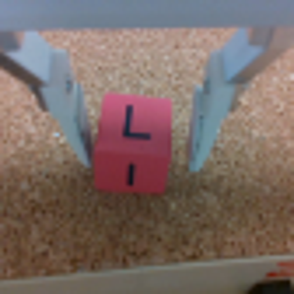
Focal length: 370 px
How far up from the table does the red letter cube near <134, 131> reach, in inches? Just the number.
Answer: 0.9
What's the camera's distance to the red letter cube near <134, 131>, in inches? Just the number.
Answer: 7.3
